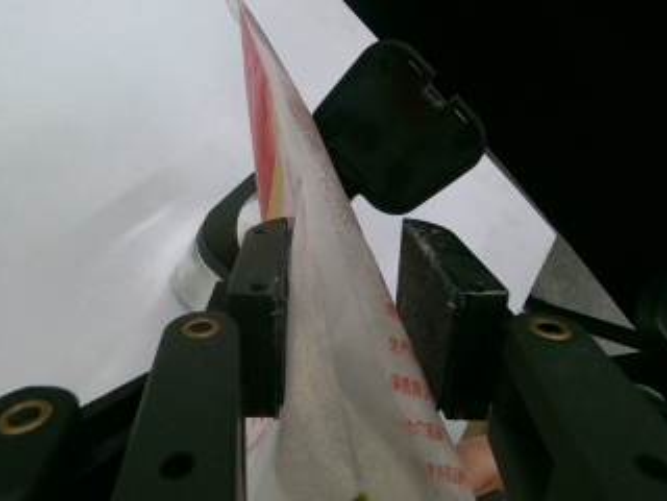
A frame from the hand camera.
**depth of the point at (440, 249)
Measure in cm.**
9.5 centimetres

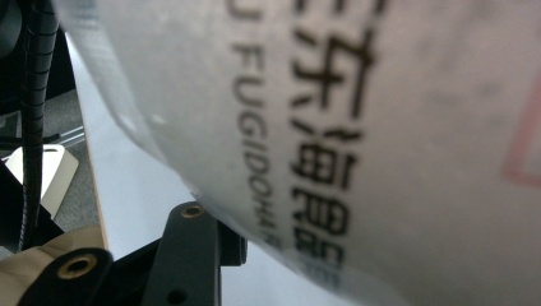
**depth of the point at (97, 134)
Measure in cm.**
21.8 centimetres

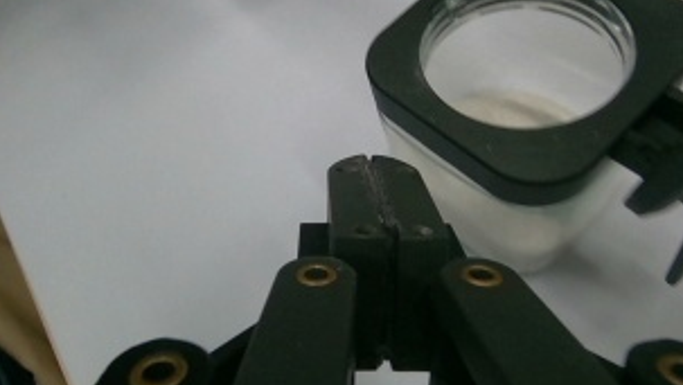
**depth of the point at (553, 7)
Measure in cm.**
14.9 centimetres

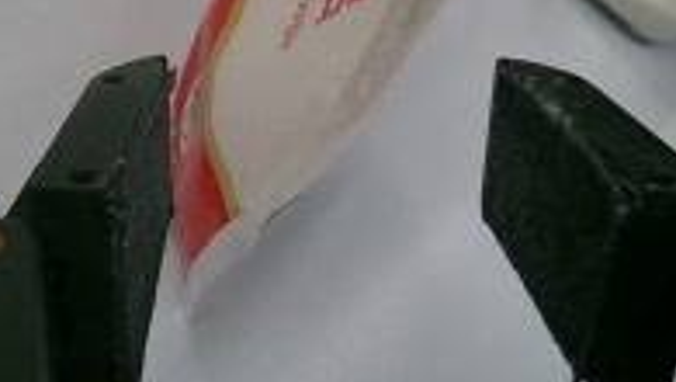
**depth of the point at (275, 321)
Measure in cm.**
22.1 centimetres

